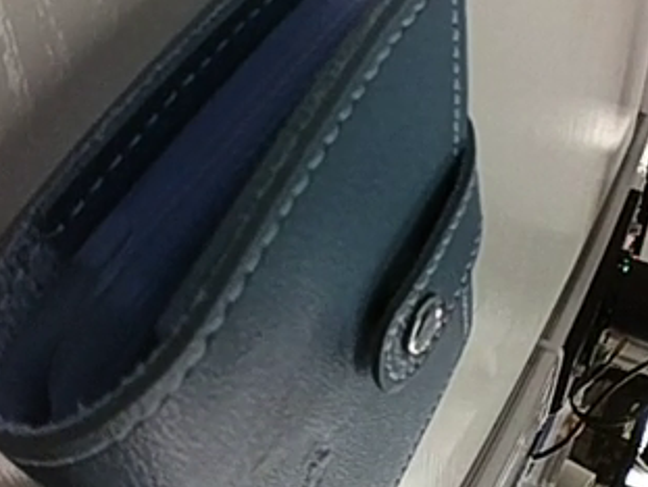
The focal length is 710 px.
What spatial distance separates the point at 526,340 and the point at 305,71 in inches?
13.25

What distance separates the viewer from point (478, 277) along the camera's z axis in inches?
9.41

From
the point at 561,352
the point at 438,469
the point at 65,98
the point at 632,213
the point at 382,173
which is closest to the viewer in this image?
the point at 65,98

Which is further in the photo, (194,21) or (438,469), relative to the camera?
(438,469)

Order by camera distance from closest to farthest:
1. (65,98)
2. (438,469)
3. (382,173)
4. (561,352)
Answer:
1. (65,98)
2. (382,173)
3. (438,469)
4. (561,352)

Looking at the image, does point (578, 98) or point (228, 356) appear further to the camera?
point (578, 98)

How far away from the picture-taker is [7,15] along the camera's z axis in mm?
54

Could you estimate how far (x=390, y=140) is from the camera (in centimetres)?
8.3

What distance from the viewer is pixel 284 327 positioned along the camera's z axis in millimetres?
76

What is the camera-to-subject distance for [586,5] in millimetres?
261

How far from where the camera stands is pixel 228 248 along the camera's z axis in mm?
66

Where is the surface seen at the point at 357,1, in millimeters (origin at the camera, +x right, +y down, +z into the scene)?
(4, -32, 89)

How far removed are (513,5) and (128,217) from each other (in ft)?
0.467

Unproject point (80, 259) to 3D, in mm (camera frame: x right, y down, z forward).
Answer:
(-24, 2, 67)

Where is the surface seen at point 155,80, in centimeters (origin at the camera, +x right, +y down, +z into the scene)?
(-1.8, -1.7, 7.1)

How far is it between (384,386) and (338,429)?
0.033 ft

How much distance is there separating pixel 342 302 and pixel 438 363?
0.050 m

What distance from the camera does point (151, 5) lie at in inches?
2.70

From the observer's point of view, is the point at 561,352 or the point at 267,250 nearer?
the point at 267,250

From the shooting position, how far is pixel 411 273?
10.2 cm

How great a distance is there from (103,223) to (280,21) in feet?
0.108

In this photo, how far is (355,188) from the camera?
0.259ft
